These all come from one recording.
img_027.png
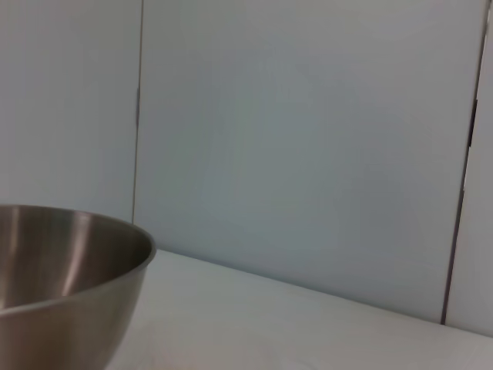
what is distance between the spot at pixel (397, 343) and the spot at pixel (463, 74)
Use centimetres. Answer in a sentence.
That's roughly 24.4 cm.
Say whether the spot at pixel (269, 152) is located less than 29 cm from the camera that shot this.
no
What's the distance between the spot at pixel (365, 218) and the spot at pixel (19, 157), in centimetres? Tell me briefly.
55.1 cm
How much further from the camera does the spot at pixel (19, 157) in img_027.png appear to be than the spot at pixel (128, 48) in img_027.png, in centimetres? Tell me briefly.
By about 13.5 cm.
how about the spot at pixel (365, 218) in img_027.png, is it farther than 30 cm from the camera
yes
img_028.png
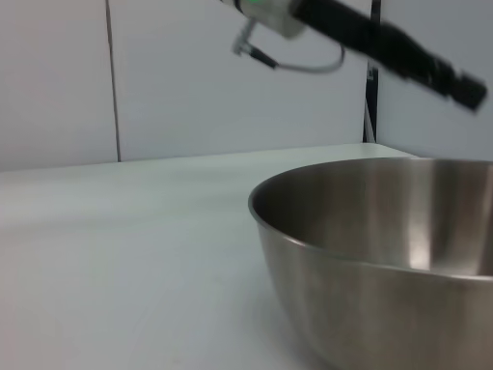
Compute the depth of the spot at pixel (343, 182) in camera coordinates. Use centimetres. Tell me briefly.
About 47.0 cm from the camera.
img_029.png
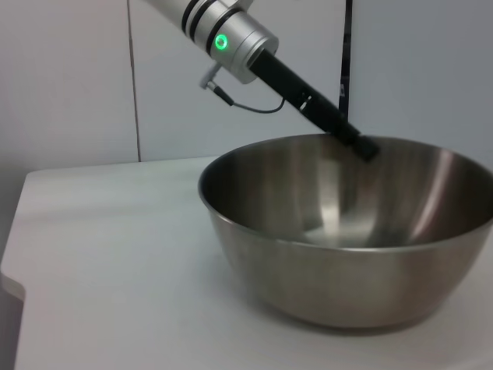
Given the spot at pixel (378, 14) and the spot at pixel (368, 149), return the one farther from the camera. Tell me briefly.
Looks like the spot at pixel (378, 14).
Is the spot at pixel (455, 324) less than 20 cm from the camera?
no
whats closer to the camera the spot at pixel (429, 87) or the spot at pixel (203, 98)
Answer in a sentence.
That's the spot at pixel (429, 87).
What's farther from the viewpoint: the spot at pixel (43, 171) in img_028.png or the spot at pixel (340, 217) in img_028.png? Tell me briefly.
the spot at pixel (43, 171) in img_028.png
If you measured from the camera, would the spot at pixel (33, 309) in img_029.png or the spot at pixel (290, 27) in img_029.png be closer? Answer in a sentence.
The spot at pixel (33, 309) in img_029.png is closest.
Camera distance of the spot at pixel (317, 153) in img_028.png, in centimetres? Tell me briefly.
Estimated at 92.7 cm.
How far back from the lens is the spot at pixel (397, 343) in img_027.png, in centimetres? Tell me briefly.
Around 40.8 cm.
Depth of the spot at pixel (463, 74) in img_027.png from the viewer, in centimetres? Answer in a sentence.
I'd say 42.0 cm.
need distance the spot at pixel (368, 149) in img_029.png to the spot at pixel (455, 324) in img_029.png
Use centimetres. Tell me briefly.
Approximately 19.5 cm.
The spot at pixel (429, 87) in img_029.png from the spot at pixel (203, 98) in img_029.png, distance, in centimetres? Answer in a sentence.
I'd say 39.5 cm.
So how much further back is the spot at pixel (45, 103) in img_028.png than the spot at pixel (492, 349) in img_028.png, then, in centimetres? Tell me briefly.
56.0 cm, approximately.
